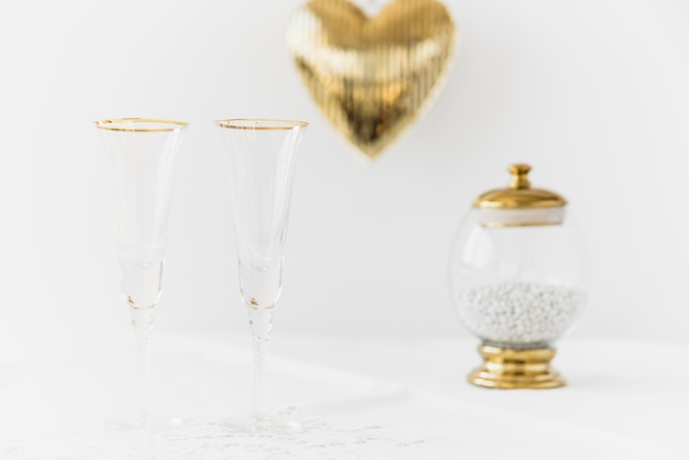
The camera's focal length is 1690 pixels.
please estimate depth for the jar lid at (520,194)
Tell me briefly. -> Depth: 5.0 ft.
From where the camera sits, does the glass stem at (259,361) lie nearer than the glass jar at (518,281)? Return a boolean. -> True
Quick one: depth of pixel (299,220)? Tell me briefly. -> It's about 6.0 ft away.
The glass jar at (518,281) from the glass stem at (259,361), distance? Tell me briefly. -> The distance is about 1.0 ft.
Checking: how far is pixel (662,150) from the jar lid at (520,194)? Tell me briefly. -> That's roughly 1.0 ft.
please estimate depth for pixel (211,1)
Tell me briefly. -> Pixel (211,1) sits about 5.9 ft away.
How far is pixel (507,55) from me, looking through this camera? Tell me briefly. -> Its depth is about 5.8 ft.
Estimate the camera's range to pixel (662,150). Tell me briefly. -> Maybe 5.7 ft.
